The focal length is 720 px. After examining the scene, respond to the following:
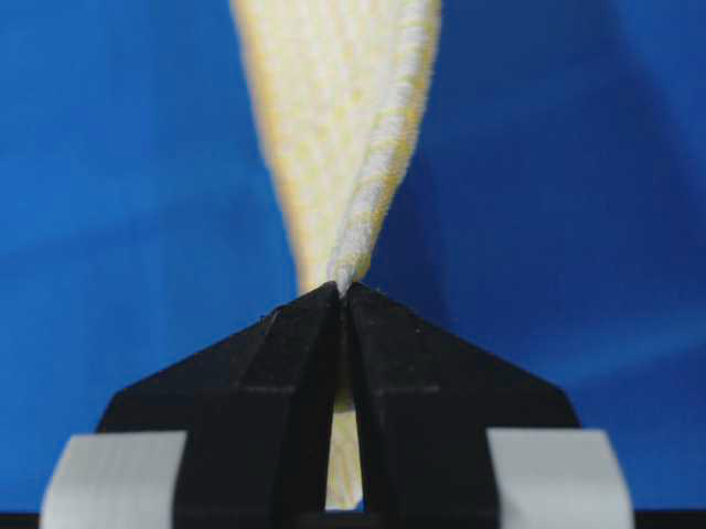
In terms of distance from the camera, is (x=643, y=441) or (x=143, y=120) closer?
(x=643, y=441)

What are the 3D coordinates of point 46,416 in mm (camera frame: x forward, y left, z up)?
(325, 137, -64)

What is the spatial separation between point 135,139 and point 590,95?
223mm

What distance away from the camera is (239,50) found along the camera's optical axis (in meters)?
0.366

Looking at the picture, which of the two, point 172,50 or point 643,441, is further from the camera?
point 172,50

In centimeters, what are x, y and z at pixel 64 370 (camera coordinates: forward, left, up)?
(33.0, 13.1, -4.4)

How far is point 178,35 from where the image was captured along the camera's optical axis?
0.385 meters

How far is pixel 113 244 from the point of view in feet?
1.143

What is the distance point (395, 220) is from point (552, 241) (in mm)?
67

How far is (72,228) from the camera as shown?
1.183 ft

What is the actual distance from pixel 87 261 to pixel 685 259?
26.6cm

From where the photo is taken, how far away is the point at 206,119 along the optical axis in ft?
1.172

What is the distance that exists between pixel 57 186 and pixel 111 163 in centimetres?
3.2

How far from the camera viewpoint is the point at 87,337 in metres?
0.332

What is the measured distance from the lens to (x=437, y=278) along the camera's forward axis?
0.297 meters

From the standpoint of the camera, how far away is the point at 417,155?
31.9 cm

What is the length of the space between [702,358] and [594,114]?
0.110m

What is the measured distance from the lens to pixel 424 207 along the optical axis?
1.015 ft

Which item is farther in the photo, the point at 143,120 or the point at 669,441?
the point at 143,120

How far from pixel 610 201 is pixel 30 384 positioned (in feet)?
0.884

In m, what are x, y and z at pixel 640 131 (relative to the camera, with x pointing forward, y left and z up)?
(0.293, -0.119, 0.059)
